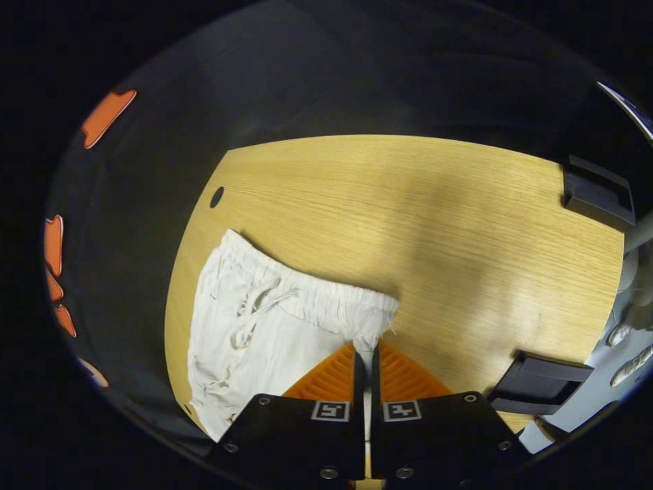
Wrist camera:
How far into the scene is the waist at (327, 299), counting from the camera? 16.9 centimetres
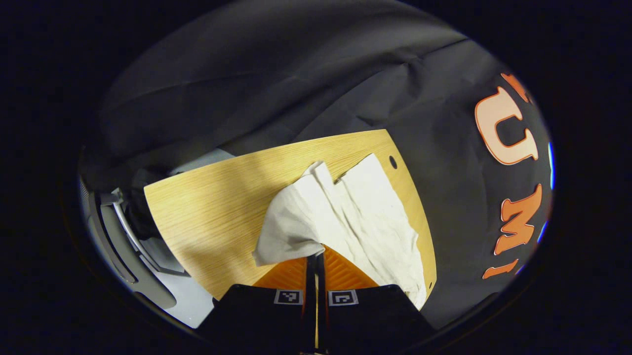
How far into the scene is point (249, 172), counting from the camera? 20.8 centimetres
